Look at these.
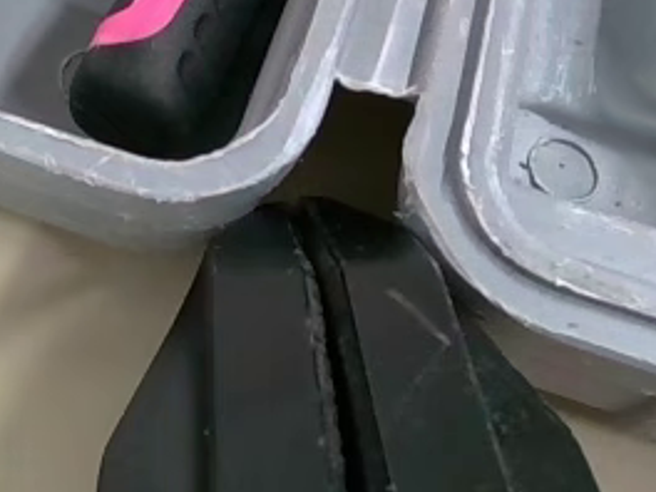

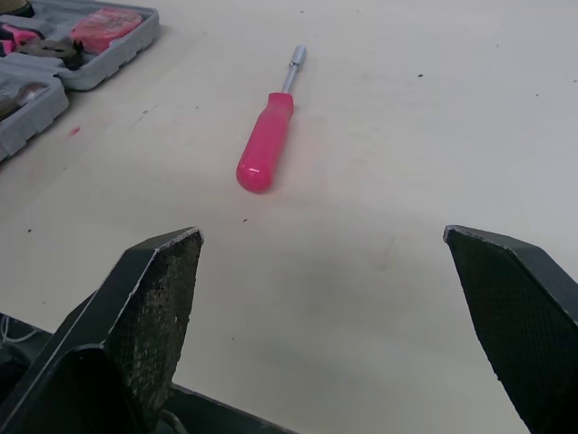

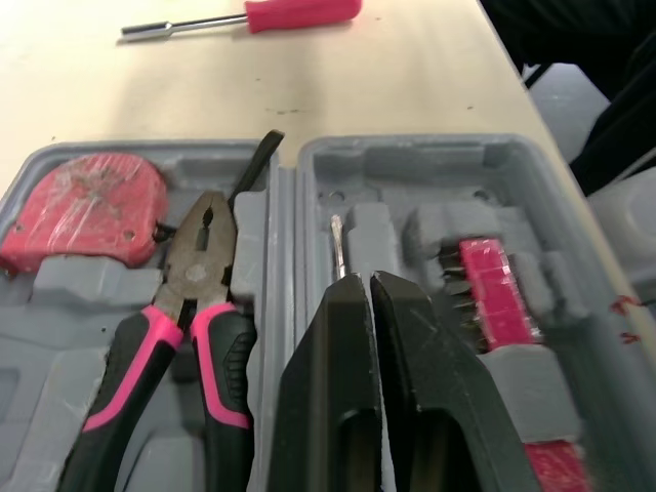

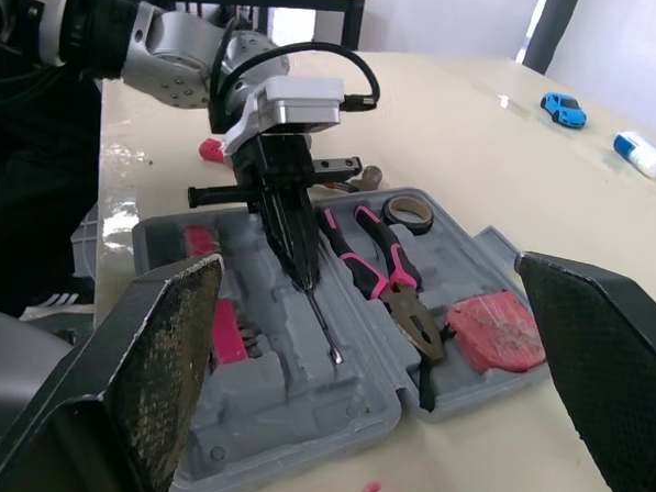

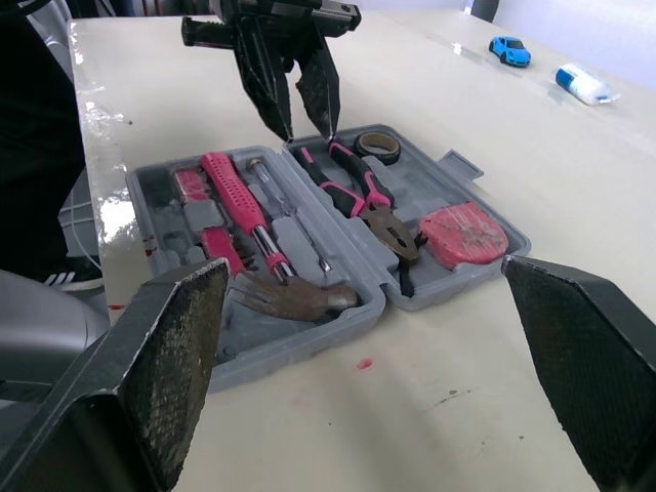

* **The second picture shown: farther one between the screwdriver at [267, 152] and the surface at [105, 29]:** The surface at [105, 29]
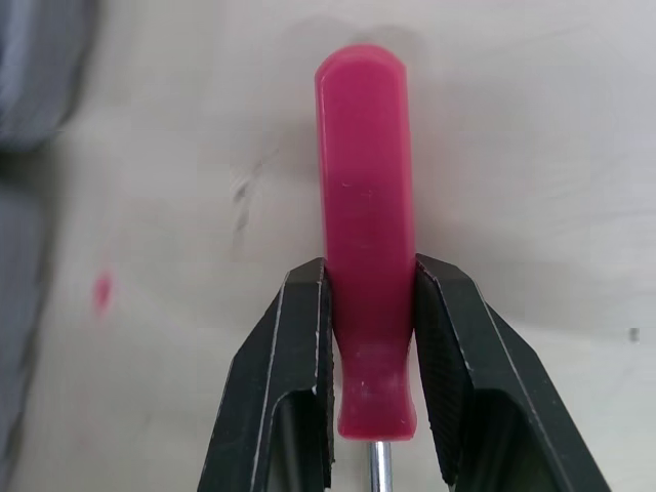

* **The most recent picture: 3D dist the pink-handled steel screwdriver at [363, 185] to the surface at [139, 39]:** 77 millimetres
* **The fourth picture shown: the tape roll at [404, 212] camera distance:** 353 millimetres
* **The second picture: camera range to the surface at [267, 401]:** 124 millimetres
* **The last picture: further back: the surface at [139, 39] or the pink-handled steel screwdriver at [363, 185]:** The surface at [139, 39]
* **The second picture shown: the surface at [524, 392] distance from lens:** 68 millimetres
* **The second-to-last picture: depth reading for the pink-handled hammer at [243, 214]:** 282 millimetres
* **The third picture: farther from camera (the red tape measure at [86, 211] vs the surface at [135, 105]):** The surface at [135, 105]
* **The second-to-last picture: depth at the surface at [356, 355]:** 226 millimetres
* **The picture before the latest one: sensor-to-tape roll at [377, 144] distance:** 371 millimetres
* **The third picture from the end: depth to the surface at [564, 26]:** 816 millimetres
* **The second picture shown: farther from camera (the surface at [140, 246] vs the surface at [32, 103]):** The surface at [32, 103]
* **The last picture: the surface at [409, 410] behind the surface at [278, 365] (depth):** 30 millimetres
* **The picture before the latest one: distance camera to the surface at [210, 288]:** 89 millimetres
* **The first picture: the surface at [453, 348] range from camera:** 73 millimetres
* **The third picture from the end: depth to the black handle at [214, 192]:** 288 millimetres
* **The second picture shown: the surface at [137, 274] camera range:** 66 millimetres
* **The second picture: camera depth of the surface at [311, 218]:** 188 millimetres
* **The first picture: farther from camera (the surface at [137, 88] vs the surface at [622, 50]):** The surface at [622, 50]
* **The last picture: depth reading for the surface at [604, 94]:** 91 millimetres
